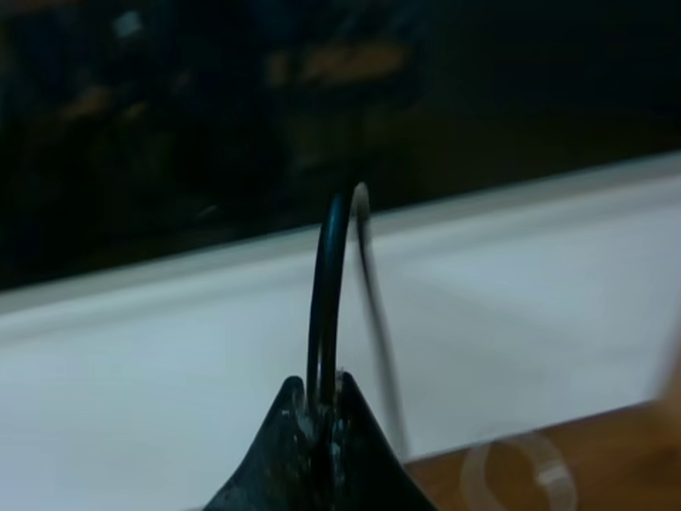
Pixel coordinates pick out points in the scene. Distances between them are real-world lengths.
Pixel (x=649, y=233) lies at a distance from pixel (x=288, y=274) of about 40.9 centimetres.
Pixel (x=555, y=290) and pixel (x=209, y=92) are 43.8 centimetres apart.
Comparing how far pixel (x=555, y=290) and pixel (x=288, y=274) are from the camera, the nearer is pixel (x=288, y=274).
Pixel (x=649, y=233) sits 54.0 centimetres from the camera.
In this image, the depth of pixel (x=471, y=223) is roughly 48.5 centimetres.
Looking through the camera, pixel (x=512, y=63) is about 43.8 centimetres away.
